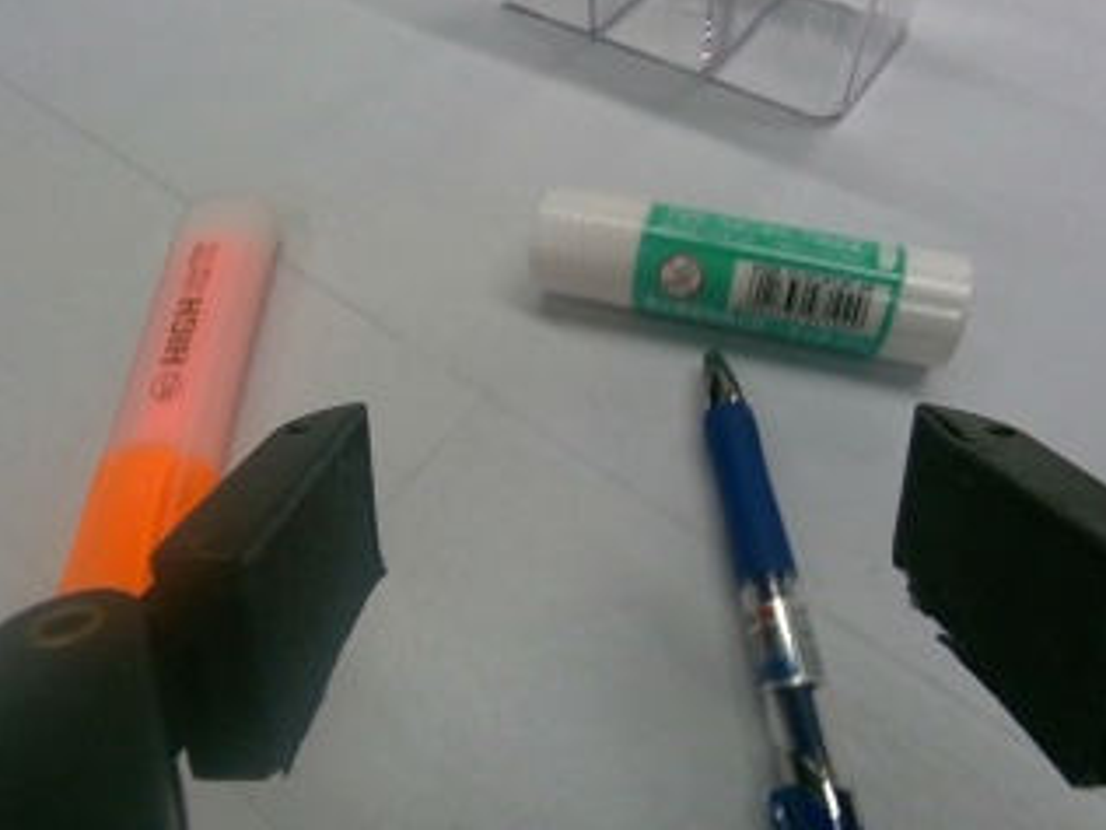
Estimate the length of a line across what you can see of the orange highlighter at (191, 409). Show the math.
Actual size ~ 2.5 cm
Endpoints: (127, 387), (233, 423)
Apparent size = sqrt((233 - 127)**2 + (423 - 387)**2) = 112 px
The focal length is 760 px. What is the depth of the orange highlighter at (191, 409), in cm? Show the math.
Depth = focal length * actual size / apparent size = 760 * 2.5 / 112 = 17.0 cm
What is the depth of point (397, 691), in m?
0.15
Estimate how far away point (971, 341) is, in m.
0.18
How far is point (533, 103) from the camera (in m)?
0.23
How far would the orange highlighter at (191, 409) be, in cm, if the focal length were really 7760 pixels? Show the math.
Depth = focal length * actual size / apparent size = 7760 * 2.5 / 112 = 173.2 cm
